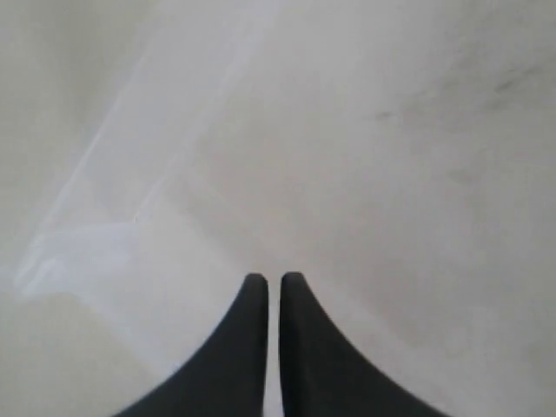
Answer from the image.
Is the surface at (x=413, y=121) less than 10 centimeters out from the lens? Nope
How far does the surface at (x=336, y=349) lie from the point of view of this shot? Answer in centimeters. That's 8.1 centimeters.
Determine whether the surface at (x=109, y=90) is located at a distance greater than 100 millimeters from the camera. Yep
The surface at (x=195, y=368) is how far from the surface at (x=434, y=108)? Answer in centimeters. That's roughly 15.6 centimeters.
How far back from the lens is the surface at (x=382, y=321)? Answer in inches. It's about 7.6 inches away.
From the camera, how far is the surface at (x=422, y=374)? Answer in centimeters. It's about 18.7 centimeters away.
